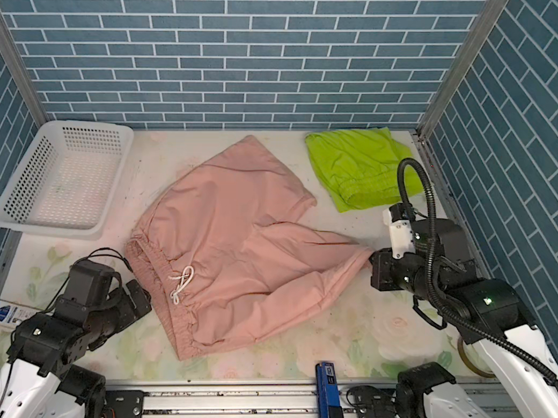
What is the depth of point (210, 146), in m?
1.213
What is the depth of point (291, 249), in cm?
95.4
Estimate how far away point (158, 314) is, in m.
0.876
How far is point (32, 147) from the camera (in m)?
1.078
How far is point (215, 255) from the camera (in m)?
0.972
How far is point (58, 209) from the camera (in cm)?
106.1
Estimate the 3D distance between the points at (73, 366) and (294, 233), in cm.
56.6
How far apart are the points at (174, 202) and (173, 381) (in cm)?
42.5
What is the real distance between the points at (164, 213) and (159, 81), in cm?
38.9
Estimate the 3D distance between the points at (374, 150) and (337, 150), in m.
0.112
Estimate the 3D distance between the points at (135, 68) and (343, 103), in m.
0.629
